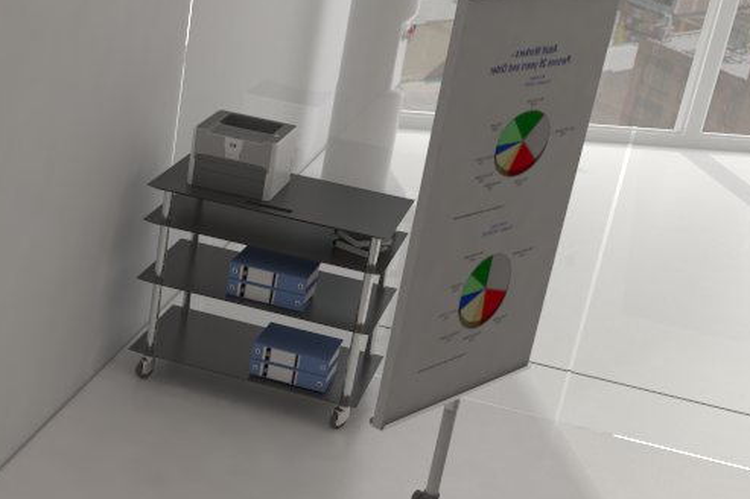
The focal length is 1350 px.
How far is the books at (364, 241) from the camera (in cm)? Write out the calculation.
Opposite edges: (332, 240), (392, 245)
Real size ≈ 23.9 cm
Size in pixels = √((392 - 332)² + (245 - 240)²) = 60 px
Depth = focal length × real size / size in pixels = 1350 × 23.9 / 60 = 537.7 cm
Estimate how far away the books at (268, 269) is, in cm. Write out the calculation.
Opposite edges: (232, 260), (317, 278)
Real size ≈ 35.4 cm
Size in pixels = √((317 - 232)² + (278 - 260)²) = 87 px
Depth = focal length × real size / size in pixels = 1350 × 35.4 / 87 = 549.3 cm
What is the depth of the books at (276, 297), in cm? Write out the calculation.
Opposite edges: (227, 292), (313, 296)
Real size ≈ 35.4 cm
Size in pixels = √((313 - 227)² + (296 - 292)²) = 86 px
Depth = focal length × real size / size in pixels = 1350 × 35.4 / 86 = 555.7 cm
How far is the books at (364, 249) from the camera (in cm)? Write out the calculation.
Opposite edges: (335, 247), (387, 245)
Real size ≈ 20.7 cm
Size in pixels = √((387 - 335)² + (247 - 245)²) = 52 px
Depth = focal length × real size / size in pixels = 1350 × 20.7 / 52 = 537.4 cm
